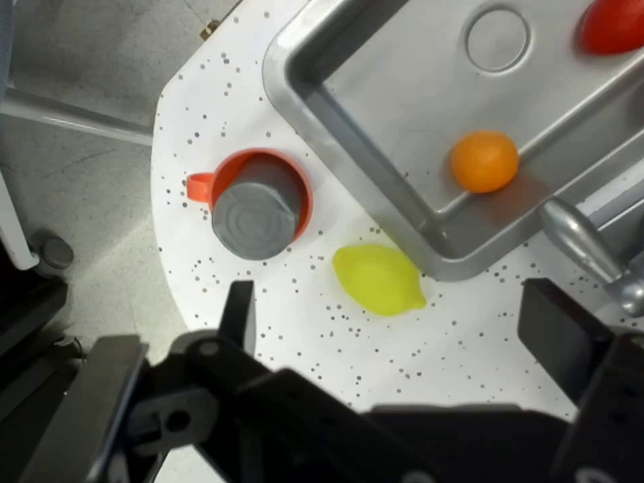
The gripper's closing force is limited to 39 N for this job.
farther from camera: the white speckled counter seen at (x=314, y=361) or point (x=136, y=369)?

The white speckled counter seen at (x=314, y=361), by depth.

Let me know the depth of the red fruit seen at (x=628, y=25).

10.9 inches, roughly.

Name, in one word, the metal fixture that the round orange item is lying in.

Sink

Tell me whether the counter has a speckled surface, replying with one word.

Yes

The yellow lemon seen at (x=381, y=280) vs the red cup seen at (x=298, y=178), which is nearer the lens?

The red cup is closest.

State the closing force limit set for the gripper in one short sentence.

The gripper's closing force is limited to 39 N.

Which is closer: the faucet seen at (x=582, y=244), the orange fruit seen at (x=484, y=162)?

The faucet is in front.

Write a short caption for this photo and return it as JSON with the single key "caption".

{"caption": "A robot gripper's view of a counter with cups, a lemon and a metal sink"}

